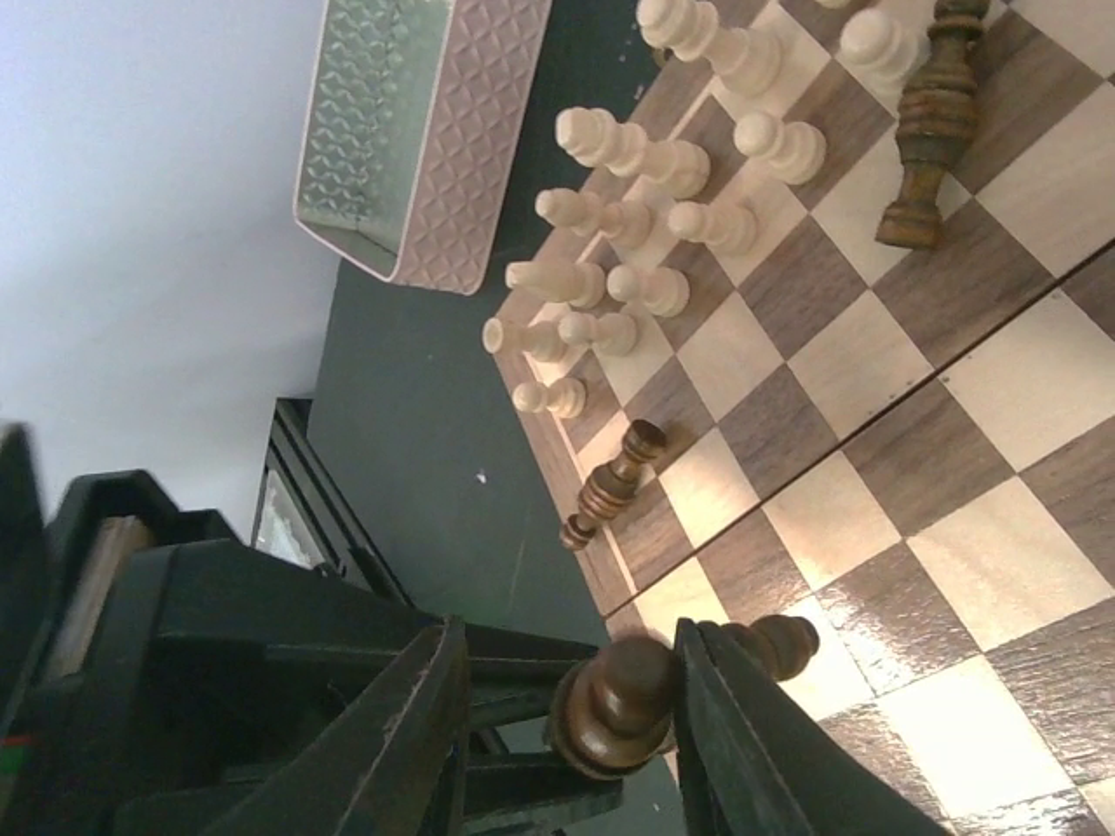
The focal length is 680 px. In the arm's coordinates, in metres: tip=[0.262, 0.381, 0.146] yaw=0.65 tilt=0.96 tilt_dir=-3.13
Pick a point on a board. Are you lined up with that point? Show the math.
Board: at (884, 471)
Spot straight below the gripper: (916, 568)
Offset right in the picture: about -0.008 m
Offset up in the picture: about 0.025 m
Picture right, in the arm's axes = (cos(yaw), sin(yaw)) = (cos(0.65), sin(0.65)) = (0.796, 0.605)
Picture up, in the arm's axes = (-sin(yaw), cos(yaw)) = (-0.605, 0.796)
Move = offset right * picture right + offset up * picture up = -0.008 * (0.796, 0.605) + 0.025 * (-0.605, 0.796) = (-0.021, 0.015) m
Target = tip + move = (0.262, 0.381) + (-0.021, 0.015) = (0.241, 0.396) m
Distance to move = sqrt((-0.021)^2 + 0.015^2) = 0.026 m
Lined up (within 0.02 m)? 0.026 >= 0.02, so no
